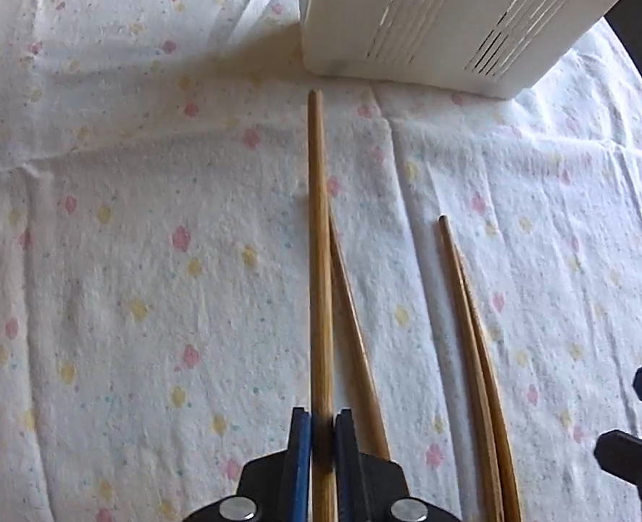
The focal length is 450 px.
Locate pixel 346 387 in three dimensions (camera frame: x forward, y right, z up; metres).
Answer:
(0.178, 0.011, -0.052)

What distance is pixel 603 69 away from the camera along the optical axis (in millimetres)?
283

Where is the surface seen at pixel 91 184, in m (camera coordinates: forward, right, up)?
(0.185, -0.105, 0.038)

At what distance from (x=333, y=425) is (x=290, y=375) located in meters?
0.065

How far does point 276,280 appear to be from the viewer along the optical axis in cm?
18.7

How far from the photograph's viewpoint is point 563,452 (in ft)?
0.615

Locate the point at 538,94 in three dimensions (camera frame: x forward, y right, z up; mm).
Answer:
(253, 140, 112)

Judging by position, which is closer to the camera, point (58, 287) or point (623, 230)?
point (58, 287)

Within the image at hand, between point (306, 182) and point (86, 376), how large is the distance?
0.128 m

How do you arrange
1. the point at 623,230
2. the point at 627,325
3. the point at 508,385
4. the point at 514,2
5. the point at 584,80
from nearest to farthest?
the point at 514,2
the point at 508,385
the point at 627,325
the point at 623,230
the point at 584,80

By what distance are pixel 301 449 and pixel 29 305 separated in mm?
143

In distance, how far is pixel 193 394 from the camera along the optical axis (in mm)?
168

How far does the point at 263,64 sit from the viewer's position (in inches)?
8.67

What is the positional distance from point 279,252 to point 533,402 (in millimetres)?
141

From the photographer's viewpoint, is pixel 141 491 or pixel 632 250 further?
pixel 632 250

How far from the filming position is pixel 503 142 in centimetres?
22.6

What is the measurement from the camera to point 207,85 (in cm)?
21.1

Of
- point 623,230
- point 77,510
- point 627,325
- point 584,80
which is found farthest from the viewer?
point 584,80

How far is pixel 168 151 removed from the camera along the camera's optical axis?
195mm

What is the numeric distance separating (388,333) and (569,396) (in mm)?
106

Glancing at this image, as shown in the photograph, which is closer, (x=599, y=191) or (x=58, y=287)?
(x=58, y=287)

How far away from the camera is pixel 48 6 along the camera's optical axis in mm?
216

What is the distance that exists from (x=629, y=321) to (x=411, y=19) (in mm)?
205
